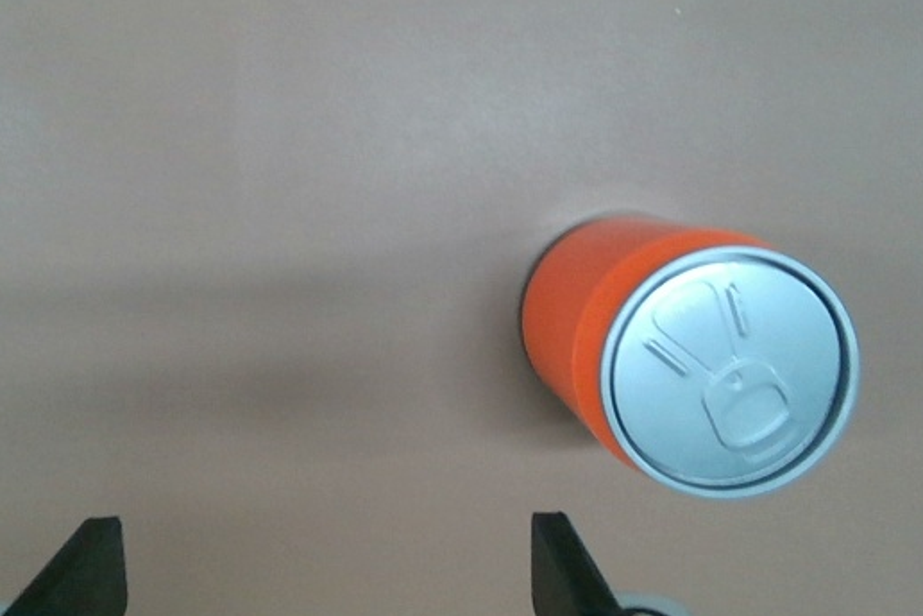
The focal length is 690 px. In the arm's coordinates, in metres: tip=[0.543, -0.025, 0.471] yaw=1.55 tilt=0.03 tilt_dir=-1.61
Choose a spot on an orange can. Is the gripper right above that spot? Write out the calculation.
Orange can: at (698, 348)
Going straight down, the gripper lands at: (374, 277)
Offset right in the image ≈ 0.208 m
Offset up in the image ≈ -0.022 m
Image right, in the arm's axes = (cos(yaw), sin(yaw)) = (cos(1.55), sin(1.55)) = (0.021, 1.000)
Image up, in the arm's axes = (-sin(yaw), cos(yaw)) = (-1.000, 0.021)
Move = offset right × image right + offset up × image up = 0.208 × (0.021, 1.000) + (-0.022) × (-1.000, 0.021) = (0.026, 0.208) m
New position = tip + move = (0.543, -0.025) + (0.026, 0.208) = (0.569, 0.183) m
Distance to move = √(0.026² + 0.208²) = 0.210 m
Lined up (within 0.02 m)? 0.210 ≥ 0.02, so no
